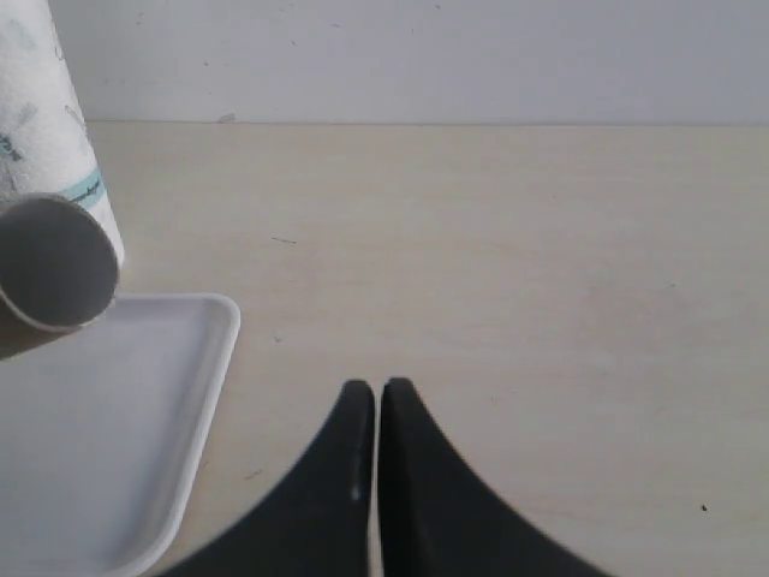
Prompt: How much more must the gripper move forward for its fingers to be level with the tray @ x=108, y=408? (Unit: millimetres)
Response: Roughly 190 millimetres.

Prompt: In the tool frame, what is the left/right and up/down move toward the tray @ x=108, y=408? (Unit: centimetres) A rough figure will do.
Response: Go 15 centimetres left and 12 centimetres down.

